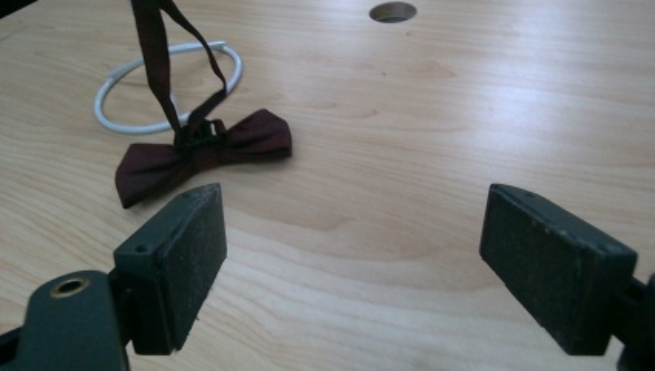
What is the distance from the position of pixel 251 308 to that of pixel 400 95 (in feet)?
0.615

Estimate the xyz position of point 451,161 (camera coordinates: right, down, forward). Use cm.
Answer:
(7.9, -1.5, 21.3)

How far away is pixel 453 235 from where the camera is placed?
0.181 metres

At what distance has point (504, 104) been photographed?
0.790ft

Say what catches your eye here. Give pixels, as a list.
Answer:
- bow tie (209,152)

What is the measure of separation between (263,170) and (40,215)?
15.4 cm

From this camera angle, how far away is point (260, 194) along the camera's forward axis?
0.710 ft

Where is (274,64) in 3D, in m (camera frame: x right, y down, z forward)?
(-0.049, -0.113, 0.312)

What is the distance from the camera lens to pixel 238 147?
0.748 feet

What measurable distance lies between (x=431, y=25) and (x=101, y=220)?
1.060 feet

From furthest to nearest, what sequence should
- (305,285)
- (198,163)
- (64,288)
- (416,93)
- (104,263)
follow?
(416,93) → (198,163) → (104,263) → (305,285) → (64,288)

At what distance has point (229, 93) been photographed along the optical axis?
29.0 centimetres

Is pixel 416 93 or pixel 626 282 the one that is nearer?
pixel 626 282

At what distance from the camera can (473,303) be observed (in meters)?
0.158

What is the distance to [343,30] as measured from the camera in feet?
1.109

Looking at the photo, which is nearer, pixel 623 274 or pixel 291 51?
pixel 623 274

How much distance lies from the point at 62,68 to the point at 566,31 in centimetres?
49.9

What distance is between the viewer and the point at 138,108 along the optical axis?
11.57 inches
